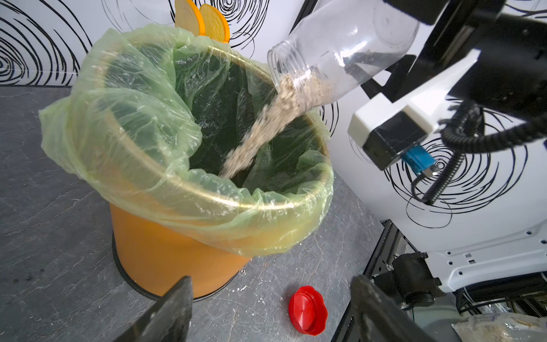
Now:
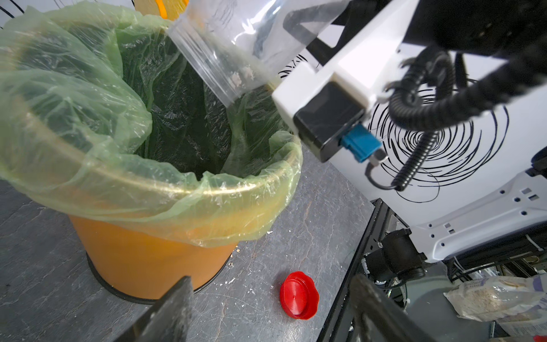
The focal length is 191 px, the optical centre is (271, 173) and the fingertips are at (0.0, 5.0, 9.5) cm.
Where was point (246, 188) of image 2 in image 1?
[290, 206]
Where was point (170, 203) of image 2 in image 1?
[230, 215]
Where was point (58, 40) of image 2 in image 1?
[133, 59]
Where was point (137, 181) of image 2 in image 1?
[204, 194]
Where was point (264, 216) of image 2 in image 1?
[298, 232]
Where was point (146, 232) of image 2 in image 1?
[193, 237]
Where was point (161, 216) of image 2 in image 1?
[220, 226]
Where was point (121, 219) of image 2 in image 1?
[182, 225]
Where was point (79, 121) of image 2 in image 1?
[161, 138]
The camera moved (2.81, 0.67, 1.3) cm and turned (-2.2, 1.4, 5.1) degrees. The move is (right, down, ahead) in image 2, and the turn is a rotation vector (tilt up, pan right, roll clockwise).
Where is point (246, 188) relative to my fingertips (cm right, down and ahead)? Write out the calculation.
In image 1: (290, 206)
Lens distortion: small
Corrected for the turn = (290, 206) rotated by (2.2, -1.4, -5.1) degrees = (288, 197)
Parallax in x = 288 − 246 = 42 px
Pixels from centre = 288 − 271 = 17 px
Depth = (focal length × move right − pixels from centre × move ahead) ÷ parallax = (191 × 2.81 − 17 × 1.3) ÷ 42 = (536.71 − 22.1) ÷ 42 = 514.61 ÷ 42 = 12.3 cm
Right of the camera = (x − centre x) × depth ÷ focal length = (246 − 271) × 12.3 ÷ 191 = -1.6 cm
Down from the camera = (y − centre y) × depth ÷ focal length = (188 − 173) × 12.3 ÷ 191 = 1.0 cm
Offset = (right, down, depth) − fingertips = (-1.6, 1.0, 12.3) − (0.0, 5.0, 9.5) = (-1.6, -4.0, 2.8) cm
Is that point where the fingertips would close? no
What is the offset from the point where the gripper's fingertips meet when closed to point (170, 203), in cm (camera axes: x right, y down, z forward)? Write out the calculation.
In image 1: (230, 215)
Lens distortion: small
Corrected for the turn = (230, 215) rotated by (2.2, -1.4, -5.1) degrees = (229, 211)
Parallax in x = 229 − 170 = 59 px
Pixels from centre = 229 − 271 = -42 px
Depth = (focal length × move right − pixels from centre × move ahead) ÷ parallax = (191 × 2.81 − (-42) × 1.3) ÷ 59 = (536.71 − (-54.6)) ÷ 59 = 591.31 ÷ 59 = 10.0 cm
Right of the camera = (x − centre x) × depth ÷ focal length = (170 − 271) × 10.0 ÷ 191 = -5.3 cm
Down from the camera = (y − centre y) × depth ÷ focal length = (203 − 173) × 10.0 ÷ 191 = 1.6 cm
Offset = (right, down, depth) − fingertips = (-5.3, 1.6, 10.0) − (0.0, 5.0, 9.5) = (-5.3, -3.4, 0.5) cm
Is that point where the fingertips would close? no
